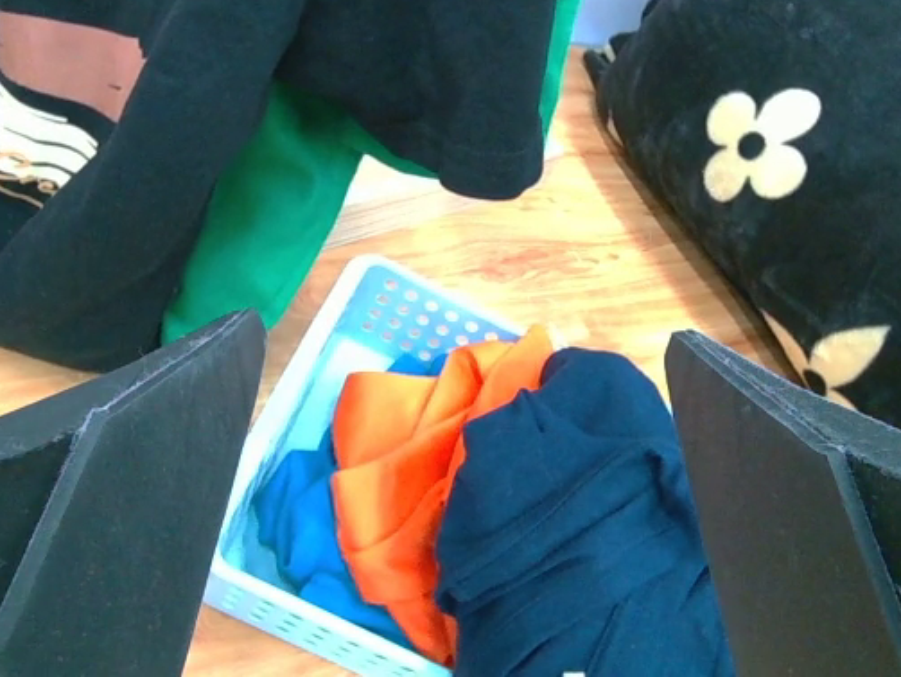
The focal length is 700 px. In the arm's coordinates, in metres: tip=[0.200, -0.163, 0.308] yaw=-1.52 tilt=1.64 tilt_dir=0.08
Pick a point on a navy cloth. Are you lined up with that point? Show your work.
Navy cloth: at (573, 564)
Going straight down, the gripper lands at: (226, 665)
Offset right in the picture ≈ 0.109 m
Offset up in the picture ≈ 0.015 m
Picture right, in the arm's axes = (cos(yaw), sin(yaw)) = (cos(-1.52), sin(-1.52)) = (0.051, -0.999)
Picture up, in the arm's axes = (-sin(yaw), cos(yaw)) = (0.999, 0.051)
Move = offset right × picture right + offset up × picture up = 0.109 × (0.051, -0.999) + 0.015 × (0.999, 0.051) = (0.021, -0.108) m
New position = tip + move = (0.200, -0.163) + (0.021, -0.108) = (0.221, -0.271) m
Distance to move = √(0.021² + (-0.108)²) = 0.110 m
Lined up (within 0.02 m)? 0.110 ≥ 0.02, so no
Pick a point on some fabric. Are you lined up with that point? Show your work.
Fabric: at (397, 424)
Going straight down, the gripper lands at: (226, 665)
Offset right in the picture ≈ 0.056 m
Offset up in the picture ≈ 0.112 m
Picture right, in the arm's axes = (cos(yaw), sin(yaw)) = (cos(-1.52), sin(-1.52)) = (0.051, -0.999)
Picture up, in the arm's axes = (-sin(yaw), cos(yaw)) = (0.999, 0.051)
Move = offset right × picture right + offset up × picture up = 0.056 × (0.051, -0.999) + 0.112 × (0.999, 0.051) = (0.115, -0.050) m
New position = tip + move = (0.200, -0.163) + (0.115, -0.050) = (0.315, -0.213) m
Distance to move = √(0.115² + (-0.050)²) = 0.125 m
Lined up (within 0.02 m)? 0.125 ≥ 0.02, so no
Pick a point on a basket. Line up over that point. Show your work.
Basket: at (381, 313)
Going straight down, the gripper lands at: (226, 665)
Offset right in the picture ≈ 0.045 m
Offset up in the picture ≈ 0.207 m
Picture right, in the arm's axes = (cos(yaw), sin(yaw)) = (cos(-1.52), sin(-1.52)) = (0.051, -0.999)
Picture up, in the arm's axes = (-sin(yaw), cos(yaw)) = (0.999, 0.051)
Move = offset right × picture right + offset up × picture up = 0.045 × (0.051, -0.999) + 0.207 × (0.999, 0.051) = (0.209, -0.034) m
New position = tip + move = (0.200, -0.163) + (0.209, -0.034) = (0.409, -0.197) m
Distance to move = √(0.209² + (-0.034)²) = 0.212 m
Lined up already (within 0.02 m)? 0.212 ≥ 0.02, so no
